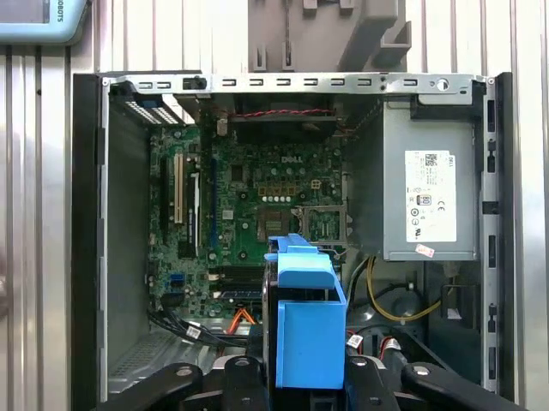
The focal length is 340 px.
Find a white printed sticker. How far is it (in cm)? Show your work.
Location: (431, 223)
Endpoints: (430, 151), (430, 241)
Size in the image = 241 - 151 = 90 px
Actual size ~ 7.7 cm
Depth = focal length * actual size / size in the image = 340 * 7.7 / 90 = 29.1 cm
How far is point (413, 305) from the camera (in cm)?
43.3
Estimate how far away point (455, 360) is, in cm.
34.4
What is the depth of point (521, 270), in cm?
44.4
